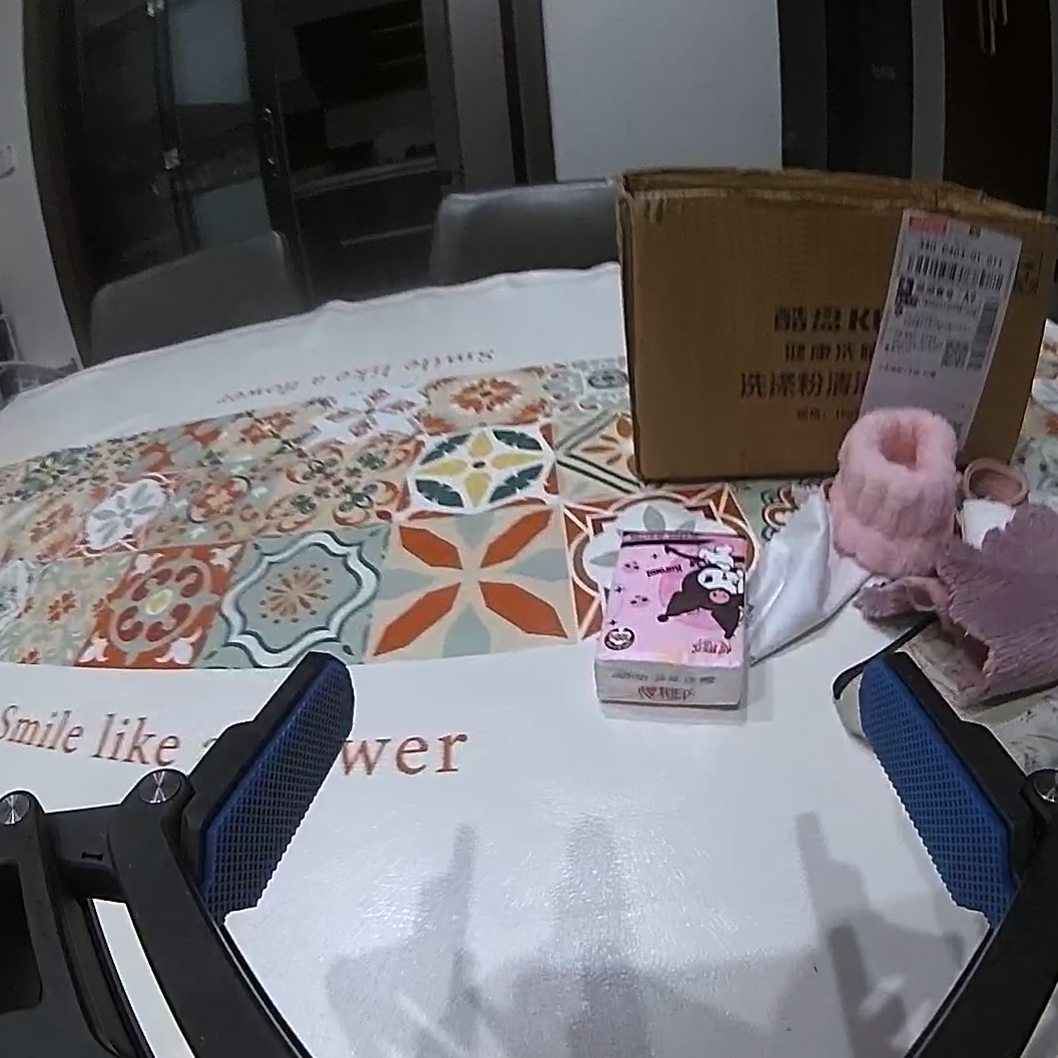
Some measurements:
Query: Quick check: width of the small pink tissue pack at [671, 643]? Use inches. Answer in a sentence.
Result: The span of the small pink tissue pack at [671, 643] from edge to edge is 2 in.
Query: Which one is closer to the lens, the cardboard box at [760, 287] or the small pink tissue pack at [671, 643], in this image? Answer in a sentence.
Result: Between the cardboard box at [760, 287] and the small pink tissue pack at [671, 643], the lens is nearest to the small pink tissue pack.
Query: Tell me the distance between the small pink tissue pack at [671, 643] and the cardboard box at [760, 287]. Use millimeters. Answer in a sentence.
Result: The actual distance between the small pink tissue pack at [671, 643] and the cardboard box at [760, 287] is close to 163 mm.
